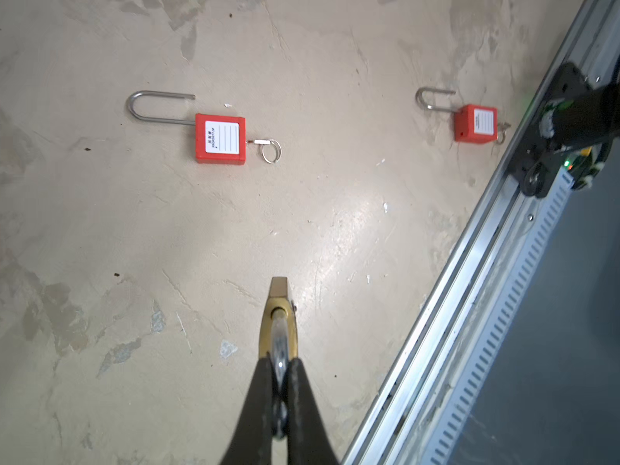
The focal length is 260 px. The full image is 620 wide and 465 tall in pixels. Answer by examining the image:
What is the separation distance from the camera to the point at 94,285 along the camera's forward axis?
0.694 ft

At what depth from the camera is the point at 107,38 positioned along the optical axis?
0.212 m

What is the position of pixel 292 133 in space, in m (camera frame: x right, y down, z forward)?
(-0.020, -0.099, 0.275)

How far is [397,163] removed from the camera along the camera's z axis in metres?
0.324

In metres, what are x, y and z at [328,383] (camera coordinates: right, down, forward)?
(0.018, 0.154, 0.293)

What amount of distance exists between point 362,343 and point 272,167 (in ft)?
0.690

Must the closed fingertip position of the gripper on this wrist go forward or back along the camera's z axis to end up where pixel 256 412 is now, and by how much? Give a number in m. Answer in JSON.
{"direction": "back", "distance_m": 0.027}

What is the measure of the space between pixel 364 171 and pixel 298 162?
0.080 m

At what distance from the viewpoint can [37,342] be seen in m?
0.197

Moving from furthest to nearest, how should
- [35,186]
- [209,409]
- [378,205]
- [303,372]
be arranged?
[378,205], [209,409], [35,186], [303,372]

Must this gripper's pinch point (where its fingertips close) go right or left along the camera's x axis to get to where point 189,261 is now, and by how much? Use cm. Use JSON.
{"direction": "left", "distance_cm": 10.5}

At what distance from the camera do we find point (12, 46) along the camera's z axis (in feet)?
0.615

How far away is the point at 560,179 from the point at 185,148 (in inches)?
20.40

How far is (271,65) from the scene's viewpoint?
10.50 inches

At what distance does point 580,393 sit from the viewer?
43.3cm

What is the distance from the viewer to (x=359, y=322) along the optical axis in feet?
1.004

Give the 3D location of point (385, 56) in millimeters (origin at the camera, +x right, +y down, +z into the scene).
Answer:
(89, -198, 317)

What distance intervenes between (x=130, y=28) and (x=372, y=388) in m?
0.426

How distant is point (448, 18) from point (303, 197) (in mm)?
301

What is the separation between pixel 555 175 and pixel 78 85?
58.7 cm

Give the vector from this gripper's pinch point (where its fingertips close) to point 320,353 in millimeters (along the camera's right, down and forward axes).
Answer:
(20, 74, 194)

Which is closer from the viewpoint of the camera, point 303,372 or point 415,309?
point 303,372

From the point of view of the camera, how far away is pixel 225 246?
25.1 centimetres

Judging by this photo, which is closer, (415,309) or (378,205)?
(378,205)

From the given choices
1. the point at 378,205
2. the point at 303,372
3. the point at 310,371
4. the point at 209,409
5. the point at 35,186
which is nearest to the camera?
the point at 303,372

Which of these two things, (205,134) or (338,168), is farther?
(338,168)

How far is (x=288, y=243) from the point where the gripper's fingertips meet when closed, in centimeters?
18.4
